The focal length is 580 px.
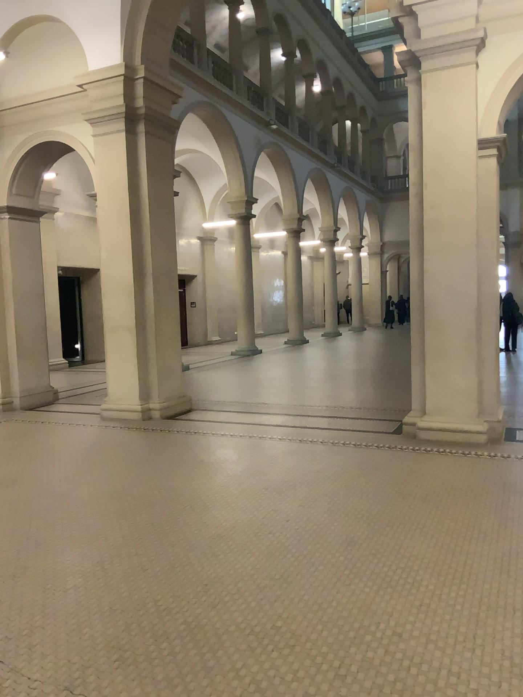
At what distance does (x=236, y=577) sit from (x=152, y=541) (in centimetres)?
77

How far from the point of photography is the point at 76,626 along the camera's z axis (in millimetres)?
2828

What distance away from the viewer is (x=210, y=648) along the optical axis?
8.58 feet

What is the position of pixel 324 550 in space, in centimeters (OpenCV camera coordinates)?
(40, 130, 359)

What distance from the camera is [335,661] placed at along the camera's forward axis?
8.16 feet

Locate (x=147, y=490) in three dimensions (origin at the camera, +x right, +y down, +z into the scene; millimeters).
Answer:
(-942, 1241, 4797)

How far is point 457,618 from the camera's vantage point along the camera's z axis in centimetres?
279

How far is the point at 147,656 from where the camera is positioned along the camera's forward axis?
2576mm

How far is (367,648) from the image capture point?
257 centimetres

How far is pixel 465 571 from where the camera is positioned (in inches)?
128

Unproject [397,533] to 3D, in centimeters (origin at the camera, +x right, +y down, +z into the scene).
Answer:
(90, 127, 379)

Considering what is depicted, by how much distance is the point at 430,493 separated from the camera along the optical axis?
14.8 feet

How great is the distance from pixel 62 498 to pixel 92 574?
1425mm

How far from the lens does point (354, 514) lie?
414 centimetres
